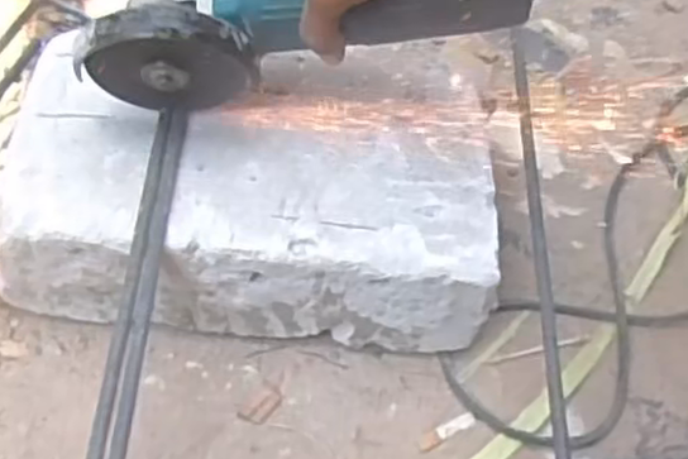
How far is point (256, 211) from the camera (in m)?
0.57
